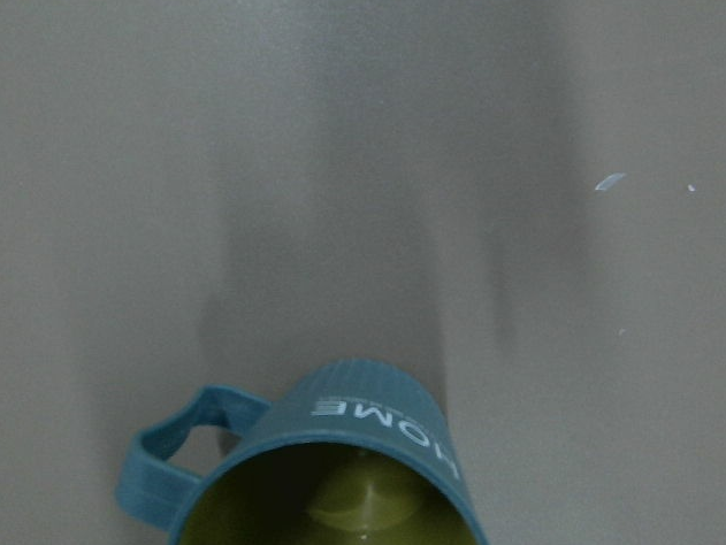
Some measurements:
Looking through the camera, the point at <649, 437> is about two hundred twenty millimetres away.
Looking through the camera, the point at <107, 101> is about two hundred twenty-three millimetres away.
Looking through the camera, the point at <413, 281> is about two hundred twenty-one millimetres away.
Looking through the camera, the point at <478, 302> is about two hundred twenty millimetres away.
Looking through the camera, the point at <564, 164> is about two hundred fourteen millimetres away.
